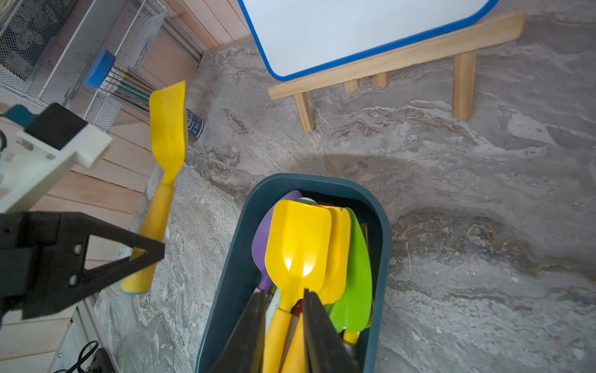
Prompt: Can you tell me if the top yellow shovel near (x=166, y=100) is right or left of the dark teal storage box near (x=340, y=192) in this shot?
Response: left

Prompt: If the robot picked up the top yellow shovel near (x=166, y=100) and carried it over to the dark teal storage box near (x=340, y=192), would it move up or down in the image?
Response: down

